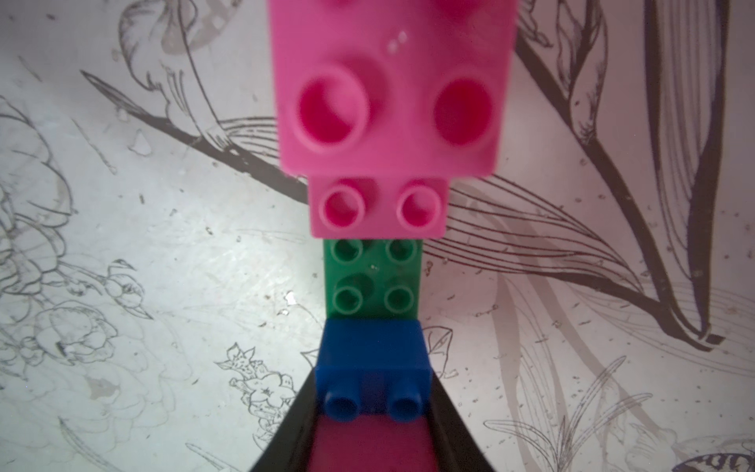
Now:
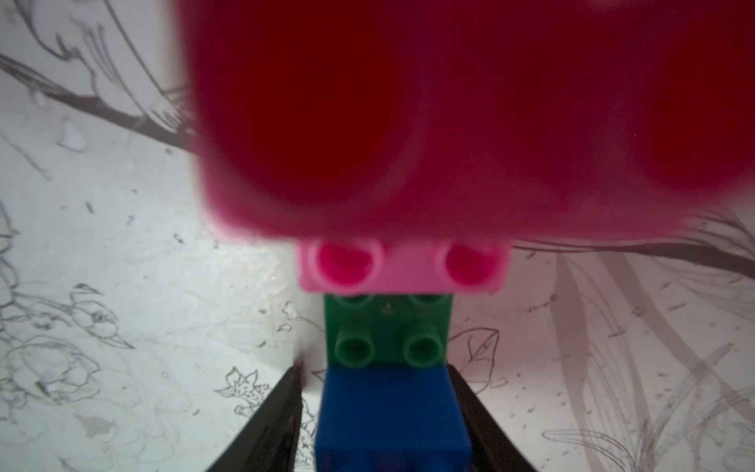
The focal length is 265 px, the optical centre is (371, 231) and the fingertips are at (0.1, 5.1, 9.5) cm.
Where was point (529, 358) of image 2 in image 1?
[475, 355]
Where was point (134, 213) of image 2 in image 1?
[177, 207]
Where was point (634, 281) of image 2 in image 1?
[554, 300]
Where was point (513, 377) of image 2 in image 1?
[462, 370]
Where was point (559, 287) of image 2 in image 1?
[499, 299]
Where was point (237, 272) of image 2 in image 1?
[252, 263]
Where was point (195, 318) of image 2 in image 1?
[210, 297]
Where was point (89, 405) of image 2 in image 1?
[99, 368]
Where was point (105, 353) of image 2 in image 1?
[126, 321]
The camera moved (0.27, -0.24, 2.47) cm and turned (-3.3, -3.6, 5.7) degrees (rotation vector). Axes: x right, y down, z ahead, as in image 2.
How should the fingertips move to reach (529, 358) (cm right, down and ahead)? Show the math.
Match in image 1: (475, 355)
Lens distortion: small
Without the rotation = (475, 355) rotated by (3.3, 3.6, -5.7) degrees = (503, 328)
Disparity in y = 328 - 358 = -30 px
Pixels from centre = 328 - 231 = 97 px
Depth = (focal length × move down - pixels from centre × move ahead) / disparity = (265 × (-0.24) - 97 × 2.47) / (-30) = (-63.6 - 239.59) / (-30) = -303.19 / (-30) = 10.1 cm
Right of the camera ≈ 6.1 cm
Down from the camera ≈ 4.6 cm
From the fingertips = (right, down, depth) - fingertips = (6.1, 4.6, 10.1) - (0.1, 5.1, 9.5) = (6.0, -0.5, 0.6) cm
Between the fingers? no
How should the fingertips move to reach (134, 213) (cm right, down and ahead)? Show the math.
Match in image 1: (177, 207)
Lens distortion: small
Without the rotation = (177, 207) rotated by (3.3, 3.6, -5.7) degrees = (199, 211)
Disparity in x = 199 - 134 = 65 px
Pixels from centre = 199 - 371 = -172 px
Depth = (focal length × move right - pixels from centre × move ahead) / disparity = (265 × 0.27 - (-172) × 2.47) / 65 = (71.55 - (-424.84)) / 65 = 496.39 / 65 = 7.6 cm
Right of the camera = (x - centre x) × depth / focal length = (134 - 371) × 7.6 / 265 = -6.8 cm
Down from the camera = (y - centre y) × depth / focal length = (213 - 231) × 7.6 / 265 = -0.5 cm
From the fingertips = (right, down, depth) - fingertips = (-6.8, -0.5, 7.6) - (0.1, 5.1, 9.5) = (-6.9, -5.6, -1.9) cm
Between the fingers? no
